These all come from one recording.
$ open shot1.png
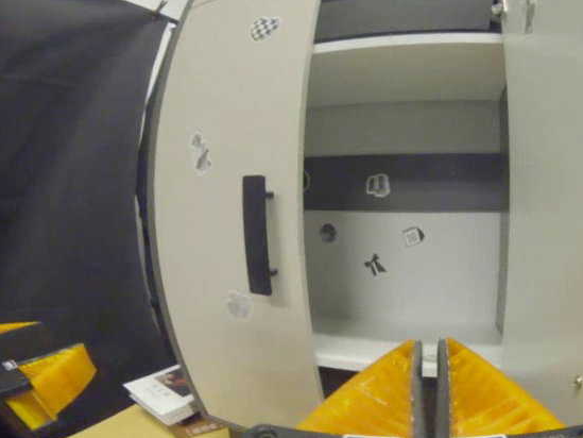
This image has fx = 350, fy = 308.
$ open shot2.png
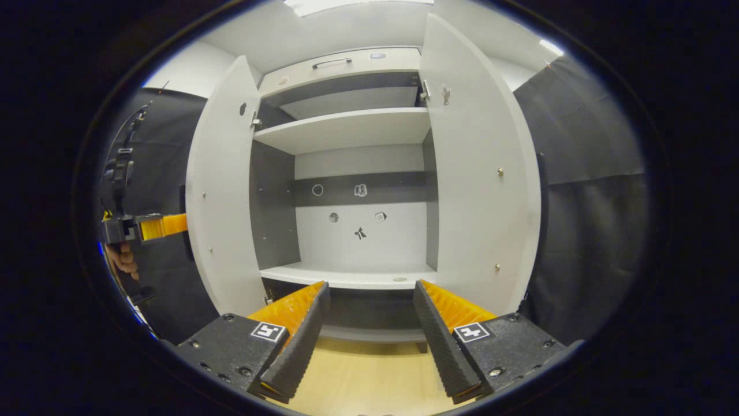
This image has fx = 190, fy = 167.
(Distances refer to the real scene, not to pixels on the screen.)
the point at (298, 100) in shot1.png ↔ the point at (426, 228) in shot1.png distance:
0.35m
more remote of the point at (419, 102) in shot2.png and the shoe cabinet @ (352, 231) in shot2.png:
the shoe cabinet @ (352, 231) in shot2.png
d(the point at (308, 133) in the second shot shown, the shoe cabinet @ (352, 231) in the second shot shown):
0.40m
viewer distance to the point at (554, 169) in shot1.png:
0.14m
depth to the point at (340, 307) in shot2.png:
0.60m
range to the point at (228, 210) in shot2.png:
0.34m
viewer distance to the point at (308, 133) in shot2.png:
0.44m
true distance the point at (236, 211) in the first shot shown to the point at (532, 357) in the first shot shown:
0.37m
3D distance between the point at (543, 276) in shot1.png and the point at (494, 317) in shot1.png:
0.43m
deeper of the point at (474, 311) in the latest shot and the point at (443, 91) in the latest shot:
the point at (443, 91) in the latest shot
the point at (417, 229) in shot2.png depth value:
0.61m
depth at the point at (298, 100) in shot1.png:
0.39m
